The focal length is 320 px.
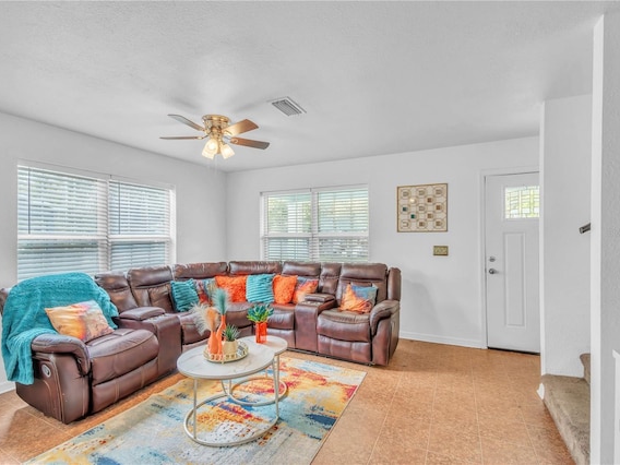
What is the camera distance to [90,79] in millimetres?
2206

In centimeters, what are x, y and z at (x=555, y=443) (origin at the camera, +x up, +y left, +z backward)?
(-136, -157, -215)

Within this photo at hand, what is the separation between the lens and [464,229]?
4.07 metres

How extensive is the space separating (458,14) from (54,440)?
3.50 meters

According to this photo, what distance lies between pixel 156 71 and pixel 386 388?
10.1 ft

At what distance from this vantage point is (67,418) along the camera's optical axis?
7.37 ft

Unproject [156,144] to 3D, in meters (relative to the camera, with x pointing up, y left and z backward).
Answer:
(1.06, 1.85, -3.84)

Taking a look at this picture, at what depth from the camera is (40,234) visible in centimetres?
309

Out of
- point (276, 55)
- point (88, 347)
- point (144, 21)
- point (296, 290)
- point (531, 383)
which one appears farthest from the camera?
point (296, 290)

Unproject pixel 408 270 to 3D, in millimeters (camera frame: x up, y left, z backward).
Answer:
(-498, -1300, -4350)

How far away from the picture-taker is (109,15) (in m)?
1.57

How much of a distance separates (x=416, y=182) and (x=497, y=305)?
5.79ft

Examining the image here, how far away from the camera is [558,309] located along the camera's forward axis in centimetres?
257

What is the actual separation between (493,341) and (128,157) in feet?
16.2

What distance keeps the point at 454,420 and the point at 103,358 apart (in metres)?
2.65

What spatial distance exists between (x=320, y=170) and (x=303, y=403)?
3264mm

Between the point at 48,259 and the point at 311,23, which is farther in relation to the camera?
the point at 48,259

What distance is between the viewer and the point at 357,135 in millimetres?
3628

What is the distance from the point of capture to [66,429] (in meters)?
2.21

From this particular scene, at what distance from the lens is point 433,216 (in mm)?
4216

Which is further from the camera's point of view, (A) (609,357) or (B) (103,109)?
(B) (103,109)

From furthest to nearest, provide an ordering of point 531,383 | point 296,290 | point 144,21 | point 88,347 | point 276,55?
point 296,290, point 531,383, point 88,347, point 276,55, point 144,21

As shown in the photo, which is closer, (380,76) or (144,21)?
(144,21)
